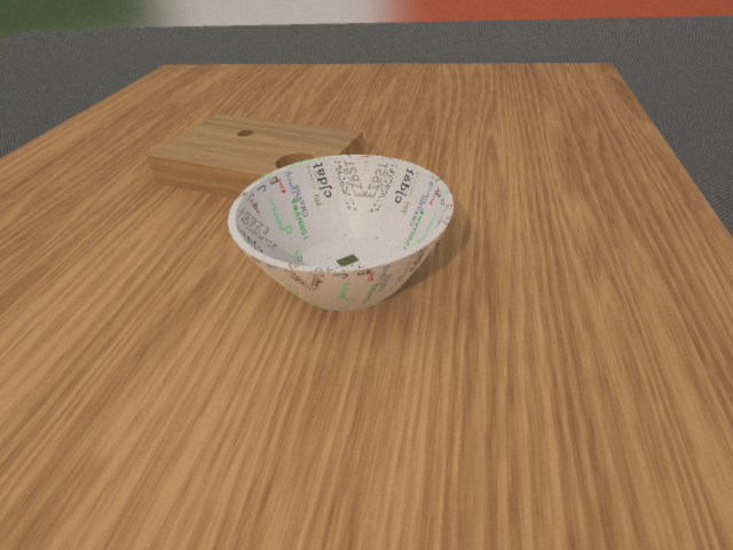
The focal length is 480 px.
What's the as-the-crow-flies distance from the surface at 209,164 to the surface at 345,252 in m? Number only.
0.156
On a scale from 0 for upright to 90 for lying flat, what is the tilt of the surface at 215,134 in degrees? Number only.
90
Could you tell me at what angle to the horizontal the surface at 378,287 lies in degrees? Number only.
61
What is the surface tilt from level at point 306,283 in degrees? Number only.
64
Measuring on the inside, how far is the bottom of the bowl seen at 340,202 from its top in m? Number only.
0.050
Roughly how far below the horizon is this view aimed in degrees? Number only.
39
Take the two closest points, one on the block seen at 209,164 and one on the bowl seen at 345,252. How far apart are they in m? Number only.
0.024
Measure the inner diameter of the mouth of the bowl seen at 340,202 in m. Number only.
0.127
